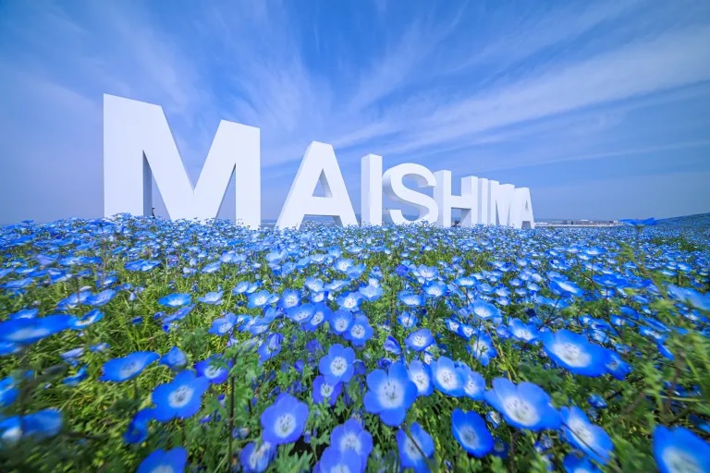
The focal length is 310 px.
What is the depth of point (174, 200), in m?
3.585
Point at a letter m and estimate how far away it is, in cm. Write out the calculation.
Location: (163, 163)
Edge pixels: (104, 146), (259, 188)
Apparent size = sqrt((259 - 104)^2 + (188 - 146)^2) = 161 px
Actual size ≈ 185.2 cm
Distance = focal length * actual size / apparent size = 310 * 185.2 / 161 = 356.6 cm
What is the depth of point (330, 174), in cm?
450.4
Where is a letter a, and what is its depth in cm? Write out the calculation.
Location: (306, 187)
Edge pixels: (299, 227), (328, 144)
Apparent size = sqrt((328 - 299)^2 + (227 - 144)^2) = 88 px
Actual size ≈ 125.2 cm
Distance = focal length * actual size / apparent size = 310 * 125.2 / 88 = 441.0 cm
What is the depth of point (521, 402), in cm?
98.1
